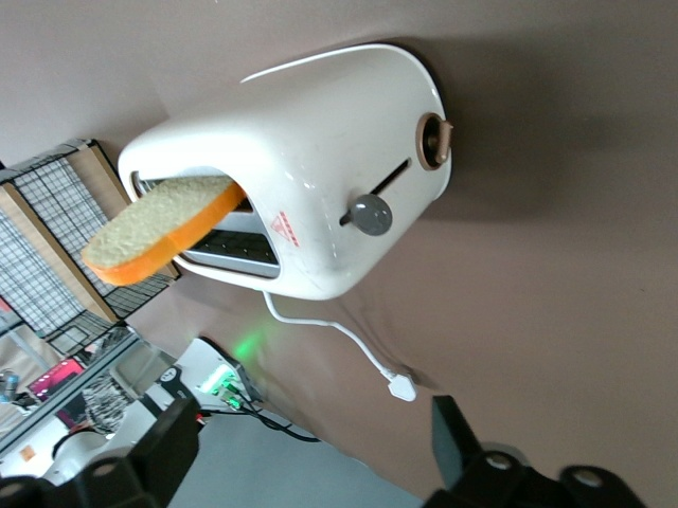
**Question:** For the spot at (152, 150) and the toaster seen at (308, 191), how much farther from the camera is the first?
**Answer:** Roughly 6.2 cm.

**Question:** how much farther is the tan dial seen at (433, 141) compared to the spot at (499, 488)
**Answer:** Roughly 19.6 cm.

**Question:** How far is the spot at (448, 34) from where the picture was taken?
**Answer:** Roughly 27.7 cm.

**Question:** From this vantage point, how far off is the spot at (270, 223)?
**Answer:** Roughly 23.9 cm.

